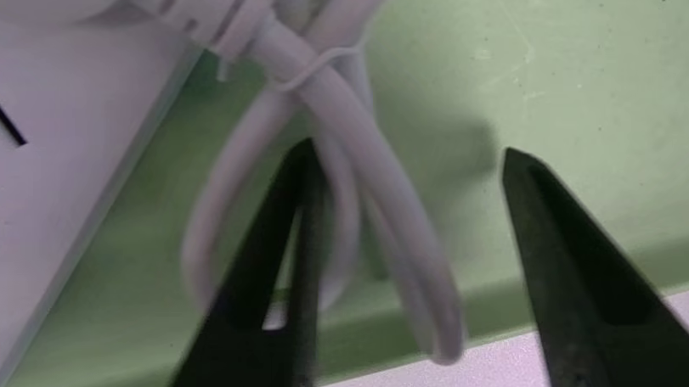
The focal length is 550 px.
Determine whether the green tray at (636,42) is located at a distance greater than 5.3 centimetres from the camera.
Answer: yes
I want to know how far pixel (671,114) is from the camera. In cm, please.
Answer: 12.9 centimetres
Who is nearer to the camera, pixel (479,180) or pixel (586,346)?
Answer: pixel (586,346)
Determine whether pixel (304,146) is located at a distance greater than 5 centimetres from the camera.
Answer: yes
Please verify whether the lens is less than 26 centimetres from pixel (524,328).
Answer: yes
How far back from the lens is pixel (639,257)? In cm, please.
Answer: 14.3 centimetres
